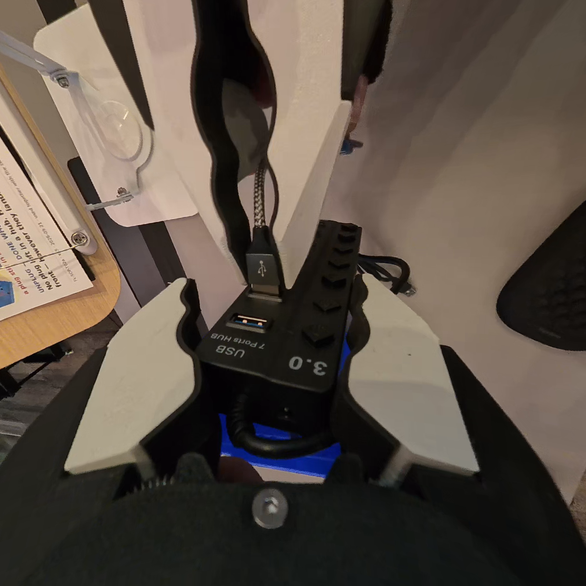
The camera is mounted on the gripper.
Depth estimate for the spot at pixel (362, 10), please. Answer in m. ~0.074 metres
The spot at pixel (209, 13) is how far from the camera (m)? ~0.088 metres
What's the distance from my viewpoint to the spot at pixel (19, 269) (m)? ~0.229 metres
